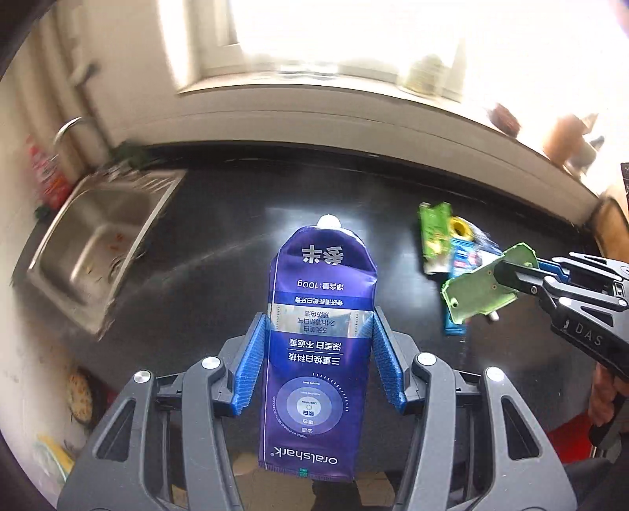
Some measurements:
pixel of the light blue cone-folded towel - light blue cone-folded towel not visible
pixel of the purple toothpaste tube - (319,354)
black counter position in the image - (221,243)
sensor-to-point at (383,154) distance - 43.9 cm
